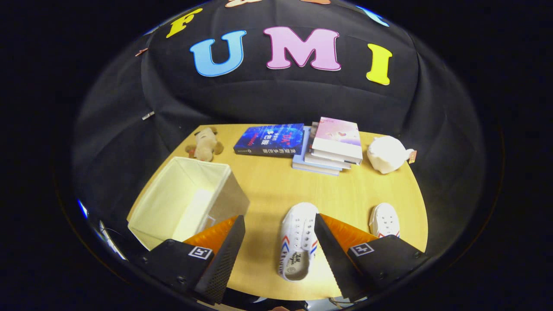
The scene depth at the tabletop at (263, 185) is 17.1 in.
Depth-wise, of point (201, 118) and point (221, 67), the nearer is point (221, 67).
From the viewpoint of this photo, point (213, 213) is 8.5 in away.
Relative to the camera, point (192, 135) sits at a depth of 29.2 in.
Comparing point (274, 203) and point (275, 128), the more distant object is point (275, 128).
Taking depth into account, the tabletop at (263, 185) and point (275, 128) are 11.6 in apart.
